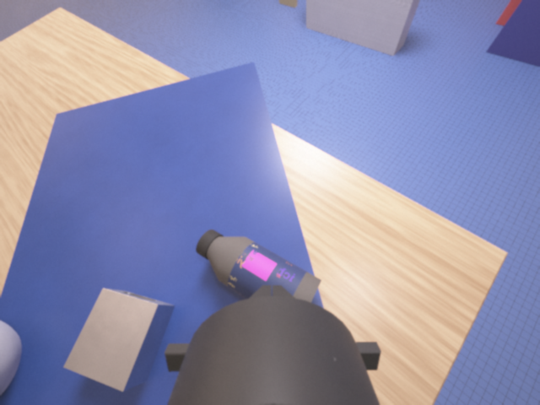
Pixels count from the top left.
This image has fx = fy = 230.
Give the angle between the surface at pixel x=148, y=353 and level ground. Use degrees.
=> Around 90 degrees
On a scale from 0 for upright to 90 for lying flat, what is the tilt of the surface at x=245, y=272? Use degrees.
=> Around 77 degrees
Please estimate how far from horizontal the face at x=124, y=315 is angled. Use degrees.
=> Around 0 degrees
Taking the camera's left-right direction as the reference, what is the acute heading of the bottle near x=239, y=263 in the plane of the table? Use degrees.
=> Around 31 degrees
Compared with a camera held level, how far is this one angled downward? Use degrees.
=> Around 63 degrees
